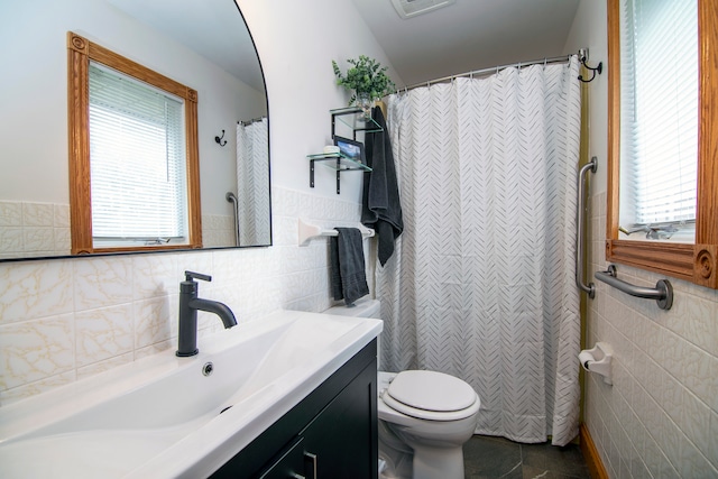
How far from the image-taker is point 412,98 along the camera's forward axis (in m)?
1.91

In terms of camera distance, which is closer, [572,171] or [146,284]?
[146,284]

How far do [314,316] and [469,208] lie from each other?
3.80 ft

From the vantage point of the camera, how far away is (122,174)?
0.68 metres

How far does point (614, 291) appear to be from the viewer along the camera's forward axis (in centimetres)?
124

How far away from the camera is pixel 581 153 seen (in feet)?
5.45

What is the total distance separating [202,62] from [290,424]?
0.99 m

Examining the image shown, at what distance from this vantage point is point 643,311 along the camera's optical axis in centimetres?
96

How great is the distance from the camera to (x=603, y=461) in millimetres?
1320

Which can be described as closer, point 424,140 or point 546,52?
point 424,140

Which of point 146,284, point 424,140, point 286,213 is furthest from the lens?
point 424,140

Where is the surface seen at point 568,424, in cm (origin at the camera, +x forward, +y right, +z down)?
(156, 107, 95)

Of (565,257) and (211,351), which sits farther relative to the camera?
(565,257)

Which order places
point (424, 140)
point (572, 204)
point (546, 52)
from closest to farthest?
1. point (572, 204)
2. point (424, 140)
3. point (546, 52)

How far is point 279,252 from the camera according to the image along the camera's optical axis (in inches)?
46.3

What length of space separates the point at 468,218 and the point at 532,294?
0.53 m

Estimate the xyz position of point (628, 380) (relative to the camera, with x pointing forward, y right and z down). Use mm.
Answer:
(1066, 939, 492)

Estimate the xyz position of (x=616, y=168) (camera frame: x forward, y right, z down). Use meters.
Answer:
(1.17, 0.98, -0.27)

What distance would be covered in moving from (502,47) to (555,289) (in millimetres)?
1716

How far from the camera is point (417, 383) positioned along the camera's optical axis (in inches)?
54.1

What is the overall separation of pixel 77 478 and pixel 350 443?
1.87ft

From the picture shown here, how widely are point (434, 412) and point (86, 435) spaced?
1.06 m

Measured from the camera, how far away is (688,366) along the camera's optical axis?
2.38 feet
